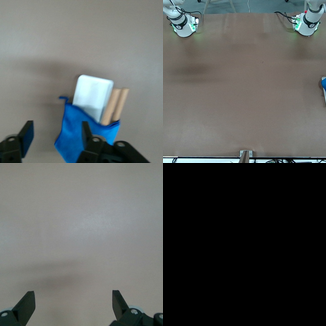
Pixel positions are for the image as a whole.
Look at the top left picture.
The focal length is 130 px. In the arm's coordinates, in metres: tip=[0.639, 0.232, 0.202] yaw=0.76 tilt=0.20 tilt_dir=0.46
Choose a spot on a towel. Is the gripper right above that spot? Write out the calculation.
Towel: pixel (74, 139)
Spot straight below the gripper: (47, 94)
Offset right in the image ≈ 0.061 m
Offset up in the image ≈ -0.108 m
Image right, in the arm's axes = (cos(yaw), sin(yaw)) = (cos(0.76), sin(0.76)) = (0.725, 0.689)
Image up, in the arm's axes = (-sin(yaw), cos(yaw)) = (-0.689, 0.725)
Move = offset right · image right + offset up · image up = 0.061 · (0.725, 0.689) + (-0.108) · (-0.689, 0.725) = (0.119, -0.036) m
New position = tip + move = (0.639, 0.232) + (0.119, -0.036) = (0.758, 0.196) m
Length of the move = √(0.119² + (-0.036)²) = 0.124 m
Lined up (within 0.02 m)? 0.124 ≥ 0.02, so no
